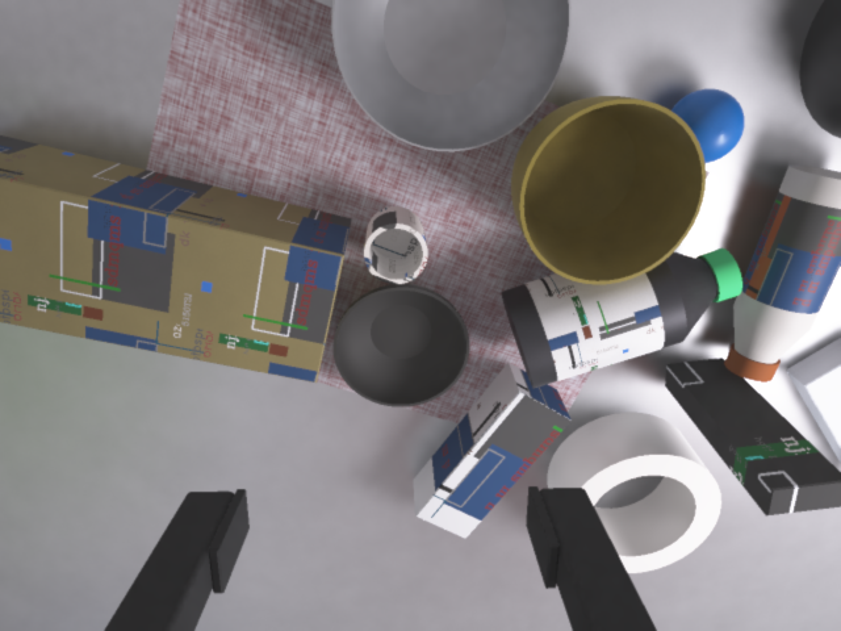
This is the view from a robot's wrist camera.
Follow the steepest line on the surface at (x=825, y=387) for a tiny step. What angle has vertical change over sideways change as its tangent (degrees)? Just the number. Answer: 0
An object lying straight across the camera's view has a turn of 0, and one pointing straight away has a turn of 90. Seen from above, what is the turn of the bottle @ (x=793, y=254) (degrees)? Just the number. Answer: 82
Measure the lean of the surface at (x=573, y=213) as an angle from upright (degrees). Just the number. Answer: 90
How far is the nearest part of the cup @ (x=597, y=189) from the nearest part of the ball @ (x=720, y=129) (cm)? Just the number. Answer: 0.6
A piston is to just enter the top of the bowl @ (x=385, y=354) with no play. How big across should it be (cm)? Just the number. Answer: 8.2
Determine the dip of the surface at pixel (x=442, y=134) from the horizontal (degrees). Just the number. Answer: 63
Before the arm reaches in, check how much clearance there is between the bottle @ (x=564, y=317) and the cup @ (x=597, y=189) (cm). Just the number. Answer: 0.4
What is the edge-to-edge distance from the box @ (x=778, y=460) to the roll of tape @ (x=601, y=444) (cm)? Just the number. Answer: 2.5
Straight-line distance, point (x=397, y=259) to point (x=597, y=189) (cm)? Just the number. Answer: 12.8
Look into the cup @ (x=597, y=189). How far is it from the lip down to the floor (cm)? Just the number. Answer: 6.2
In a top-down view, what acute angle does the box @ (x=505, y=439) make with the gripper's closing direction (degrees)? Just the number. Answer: 57
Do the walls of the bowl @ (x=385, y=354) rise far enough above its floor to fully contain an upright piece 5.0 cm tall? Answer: No.
